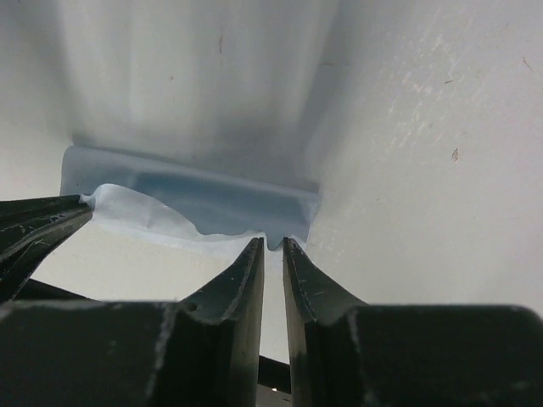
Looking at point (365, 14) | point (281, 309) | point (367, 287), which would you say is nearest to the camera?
point (365, 14)

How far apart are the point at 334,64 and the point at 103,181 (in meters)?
0.134

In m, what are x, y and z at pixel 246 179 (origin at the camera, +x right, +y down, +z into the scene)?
(-0.015, -0.014, 0.175)

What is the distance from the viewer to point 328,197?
0.567 ft

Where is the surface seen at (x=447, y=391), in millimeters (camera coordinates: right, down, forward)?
(15, 17, 29)

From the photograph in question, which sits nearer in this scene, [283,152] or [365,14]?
[365,14]

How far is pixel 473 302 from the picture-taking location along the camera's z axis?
0.196 meters

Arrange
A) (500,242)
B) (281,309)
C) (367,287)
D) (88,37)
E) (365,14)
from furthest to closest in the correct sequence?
(281,309) > (367,287) > (500,242) > (88,37) > (365,14)

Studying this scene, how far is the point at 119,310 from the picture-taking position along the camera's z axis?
0.034m

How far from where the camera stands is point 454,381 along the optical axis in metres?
0.030

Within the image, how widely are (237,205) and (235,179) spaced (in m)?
0.015

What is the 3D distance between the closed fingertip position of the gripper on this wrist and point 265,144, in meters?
0.048

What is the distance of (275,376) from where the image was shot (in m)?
0.289

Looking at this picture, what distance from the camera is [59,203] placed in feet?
0.493

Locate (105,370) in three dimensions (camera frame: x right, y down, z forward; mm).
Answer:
(-16, 15, 31)

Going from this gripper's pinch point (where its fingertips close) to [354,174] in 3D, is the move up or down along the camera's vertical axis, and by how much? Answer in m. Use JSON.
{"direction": "up", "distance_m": 0.032}

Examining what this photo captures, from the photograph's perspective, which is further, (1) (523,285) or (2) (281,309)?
(2) (281,309)

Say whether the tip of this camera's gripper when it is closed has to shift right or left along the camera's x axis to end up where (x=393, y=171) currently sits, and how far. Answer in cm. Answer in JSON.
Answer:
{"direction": "right", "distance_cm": 5.7}

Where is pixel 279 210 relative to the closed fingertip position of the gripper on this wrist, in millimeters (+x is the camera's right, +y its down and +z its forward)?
(3, -14, 32)

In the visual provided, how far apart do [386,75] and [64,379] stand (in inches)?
5.54

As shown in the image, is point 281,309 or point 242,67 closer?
point 242,67

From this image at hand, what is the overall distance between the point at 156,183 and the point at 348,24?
0.121m

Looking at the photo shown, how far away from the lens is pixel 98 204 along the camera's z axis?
167 mm

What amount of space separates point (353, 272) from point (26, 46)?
0.676 ft

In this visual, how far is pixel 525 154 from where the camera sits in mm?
142

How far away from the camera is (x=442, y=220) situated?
168mm

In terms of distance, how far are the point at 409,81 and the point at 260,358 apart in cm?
24.0
